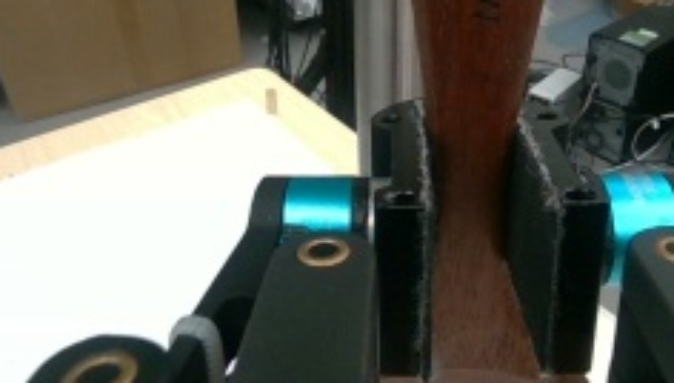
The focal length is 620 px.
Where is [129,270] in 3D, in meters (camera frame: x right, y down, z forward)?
(-0.170, 0.064, 0.545)

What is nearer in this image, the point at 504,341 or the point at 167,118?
the point at 504,341

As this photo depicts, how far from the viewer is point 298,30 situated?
217.9cm

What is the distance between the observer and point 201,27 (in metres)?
2.105

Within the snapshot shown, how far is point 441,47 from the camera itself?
0.080 meters

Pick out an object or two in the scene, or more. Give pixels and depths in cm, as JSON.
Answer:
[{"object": "wooden spoon", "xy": [481, 4], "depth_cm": 7.4}]

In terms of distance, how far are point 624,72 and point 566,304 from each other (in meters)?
1.666

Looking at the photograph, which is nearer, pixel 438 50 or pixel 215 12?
pixel 438 50

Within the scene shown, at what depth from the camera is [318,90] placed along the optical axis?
170.8 centimetres

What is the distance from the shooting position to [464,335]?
112mm

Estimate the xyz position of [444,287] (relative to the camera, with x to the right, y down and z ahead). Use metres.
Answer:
(0.018, 0.016, 0.106)

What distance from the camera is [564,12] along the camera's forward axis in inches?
104.04

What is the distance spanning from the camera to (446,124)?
88 millimetres

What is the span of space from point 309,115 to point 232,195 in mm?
162

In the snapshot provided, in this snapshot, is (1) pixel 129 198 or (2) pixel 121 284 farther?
(1) pixel 129 198

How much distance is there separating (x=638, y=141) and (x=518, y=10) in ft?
5.832

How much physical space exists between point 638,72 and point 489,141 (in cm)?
162.7

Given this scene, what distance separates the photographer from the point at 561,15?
2.604 m
